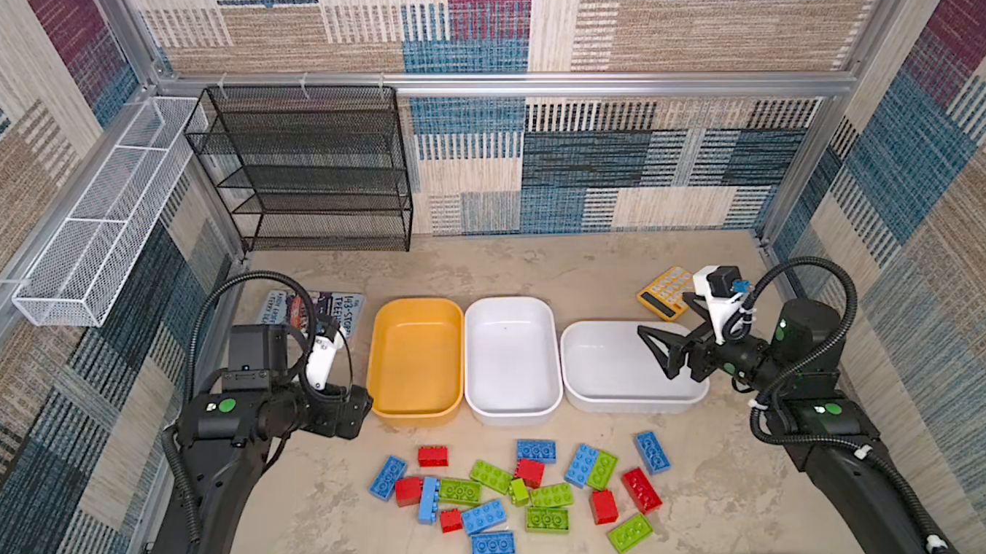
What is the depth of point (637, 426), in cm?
94.8
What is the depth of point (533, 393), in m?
0.982
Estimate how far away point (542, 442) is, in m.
0.912
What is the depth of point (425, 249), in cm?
122.6
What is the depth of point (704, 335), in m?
0.686
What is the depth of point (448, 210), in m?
1.223
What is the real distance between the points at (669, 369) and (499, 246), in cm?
58.6
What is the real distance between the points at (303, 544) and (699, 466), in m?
0.631
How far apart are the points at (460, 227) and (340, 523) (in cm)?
67.2
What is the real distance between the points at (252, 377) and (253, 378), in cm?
0.1
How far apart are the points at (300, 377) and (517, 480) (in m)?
0.383
